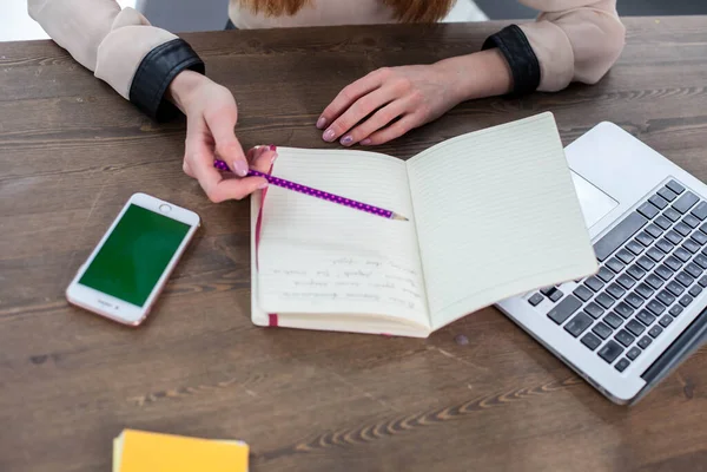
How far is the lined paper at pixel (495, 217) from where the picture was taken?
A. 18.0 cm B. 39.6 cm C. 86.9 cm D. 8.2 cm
C. 86.9 cm

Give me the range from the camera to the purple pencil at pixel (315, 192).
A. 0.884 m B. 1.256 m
A. 0.884 m

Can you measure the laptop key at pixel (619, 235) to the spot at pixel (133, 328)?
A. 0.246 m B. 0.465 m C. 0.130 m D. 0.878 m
B. 0.465 m

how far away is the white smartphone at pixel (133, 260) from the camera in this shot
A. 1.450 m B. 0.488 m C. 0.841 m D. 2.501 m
C. 0.841 m

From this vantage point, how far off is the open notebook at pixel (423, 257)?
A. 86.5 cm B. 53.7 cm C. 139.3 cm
A. 86.5 cm

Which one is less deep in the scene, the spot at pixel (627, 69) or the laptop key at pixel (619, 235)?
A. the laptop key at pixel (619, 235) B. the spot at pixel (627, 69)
A. the laptop key at pixel (619, 235)

